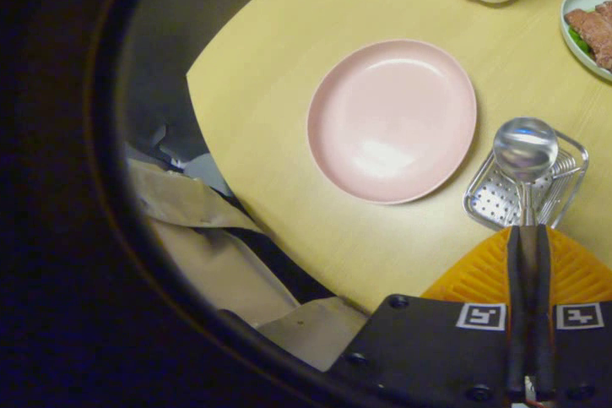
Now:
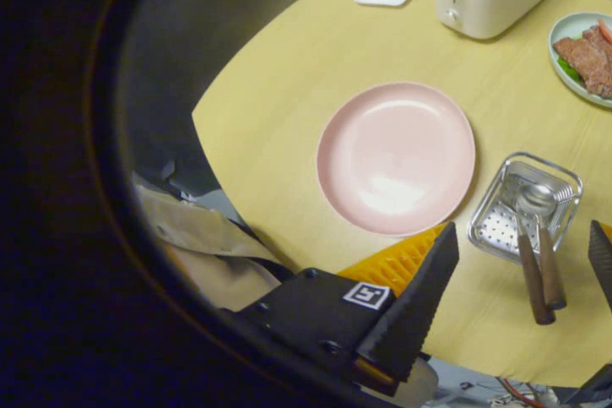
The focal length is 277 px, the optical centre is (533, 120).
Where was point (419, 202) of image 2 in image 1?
[412, 167]
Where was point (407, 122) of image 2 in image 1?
[406, 83]
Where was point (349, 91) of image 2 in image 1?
[349, 49]
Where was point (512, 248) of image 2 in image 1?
[506, 222]
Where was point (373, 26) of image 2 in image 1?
out of view
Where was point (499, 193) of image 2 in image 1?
[497, 162]
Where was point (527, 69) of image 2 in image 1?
[536, 37]
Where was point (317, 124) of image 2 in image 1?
[312, 82]
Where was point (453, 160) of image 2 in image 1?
[452, 124]
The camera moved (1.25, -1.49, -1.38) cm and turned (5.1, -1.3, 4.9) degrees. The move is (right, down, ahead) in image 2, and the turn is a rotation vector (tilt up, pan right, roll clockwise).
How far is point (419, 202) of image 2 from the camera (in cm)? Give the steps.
Same point in image 1: (412, 167)
Lens distortion: too large to triangulate
Estimated depth ≈ 30.2 cm
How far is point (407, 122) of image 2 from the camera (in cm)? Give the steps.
Same point in image 1: (406, 83)
Lens distortion: too large to triangulate
Estimated depth ≈ 34.5 cm
